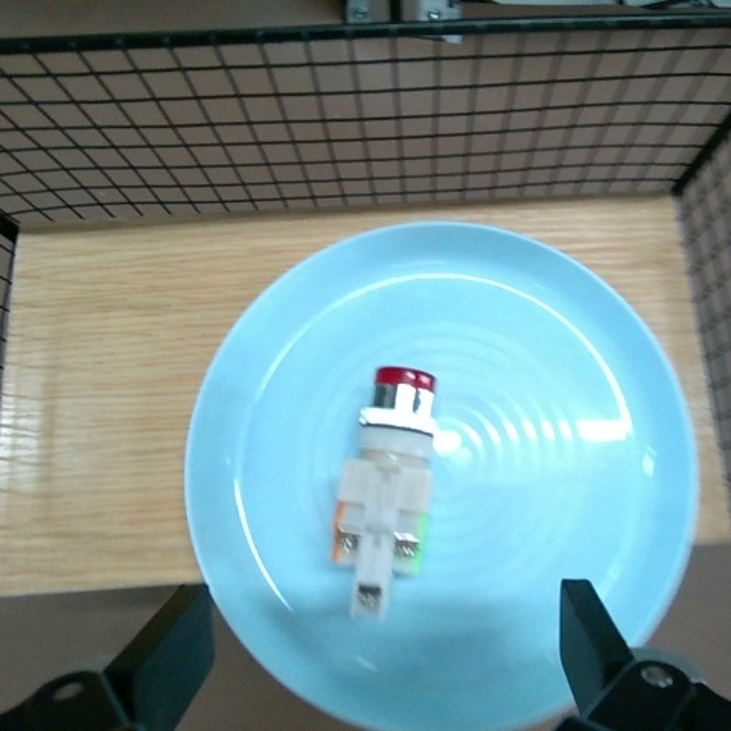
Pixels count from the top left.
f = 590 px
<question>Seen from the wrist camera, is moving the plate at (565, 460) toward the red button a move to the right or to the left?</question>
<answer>left</answer>
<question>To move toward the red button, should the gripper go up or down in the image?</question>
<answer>up</answer>
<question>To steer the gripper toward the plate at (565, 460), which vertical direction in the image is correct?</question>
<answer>up</answer>
